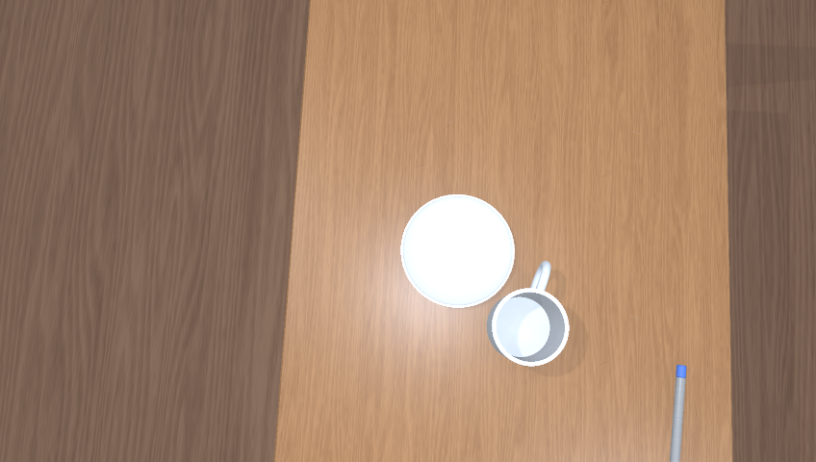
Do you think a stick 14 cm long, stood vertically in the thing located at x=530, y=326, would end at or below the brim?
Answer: no
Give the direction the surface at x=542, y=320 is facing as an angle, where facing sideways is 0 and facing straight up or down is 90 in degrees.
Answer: 89
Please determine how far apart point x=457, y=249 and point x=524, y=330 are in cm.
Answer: 12
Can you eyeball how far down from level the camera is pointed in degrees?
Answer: 82
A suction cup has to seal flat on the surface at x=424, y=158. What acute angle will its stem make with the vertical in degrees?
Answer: 0
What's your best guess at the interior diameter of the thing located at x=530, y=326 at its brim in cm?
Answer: 7
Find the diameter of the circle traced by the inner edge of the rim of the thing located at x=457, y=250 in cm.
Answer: 13
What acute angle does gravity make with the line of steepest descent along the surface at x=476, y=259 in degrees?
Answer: 90
